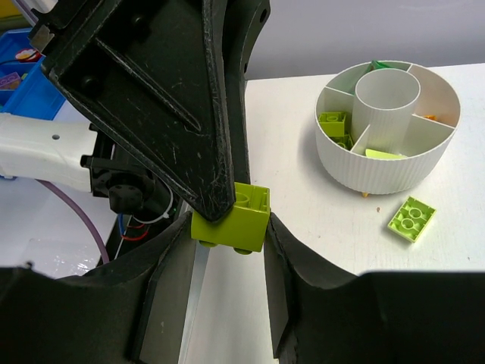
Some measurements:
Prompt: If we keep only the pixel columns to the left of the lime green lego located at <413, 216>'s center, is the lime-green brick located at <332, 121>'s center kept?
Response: Yes.

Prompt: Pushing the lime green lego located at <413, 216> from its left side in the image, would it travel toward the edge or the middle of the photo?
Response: The edge.

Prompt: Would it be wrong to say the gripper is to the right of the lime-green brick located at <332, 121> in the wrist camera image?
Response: Yes.

